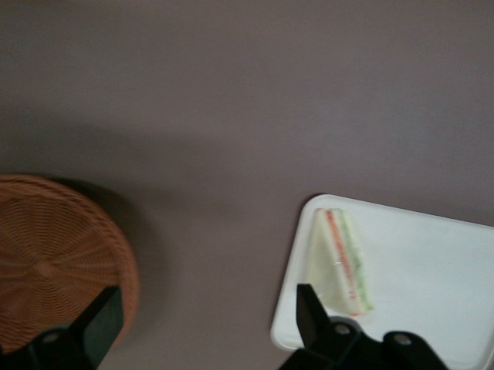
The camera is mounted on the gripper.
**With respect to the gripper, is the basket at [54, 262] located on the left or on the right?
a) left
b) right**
a

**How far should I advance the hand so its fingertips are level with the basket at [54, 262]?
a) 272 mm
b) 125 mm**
a

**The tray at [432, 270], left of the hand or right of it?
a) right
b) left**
a

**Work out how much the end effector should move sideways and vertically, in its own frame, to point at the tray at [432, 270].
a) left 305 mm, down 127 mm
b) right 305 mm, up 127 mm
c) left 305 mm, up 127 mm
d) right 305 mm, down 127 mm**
d

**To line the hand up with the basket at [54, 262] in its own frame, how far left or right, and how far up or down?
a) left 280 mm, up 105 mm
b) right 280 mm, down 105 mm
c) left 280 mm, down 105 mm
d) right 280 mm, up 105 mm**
c

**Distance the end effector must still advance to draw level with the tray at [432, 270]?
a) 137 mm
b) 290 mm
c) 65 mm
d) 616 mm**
b

